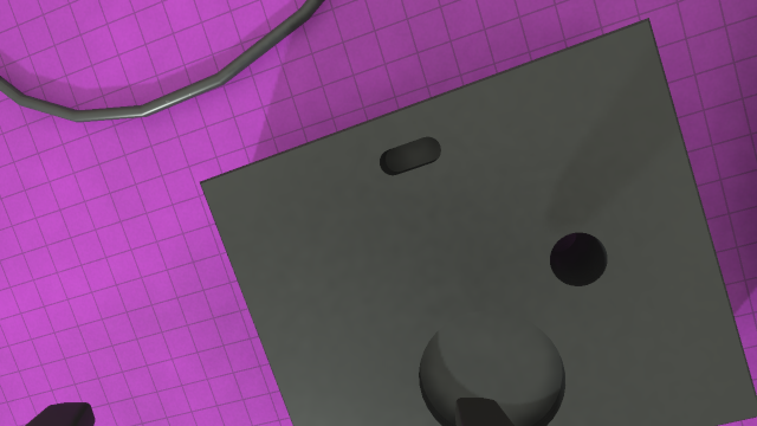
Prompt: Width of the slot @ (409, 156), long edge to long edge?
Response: 0.5 centimeters

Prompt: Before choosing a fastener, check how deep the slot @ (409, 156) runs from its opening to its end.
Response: 0.9 centimeters

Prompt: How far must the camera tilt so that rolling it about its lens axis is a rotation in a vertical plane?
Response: 77 degrees

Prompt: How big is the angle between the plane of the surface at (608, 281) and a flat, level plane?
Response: 1 degree

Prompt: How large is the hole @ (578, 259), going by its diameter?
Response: 1.1 centimeters

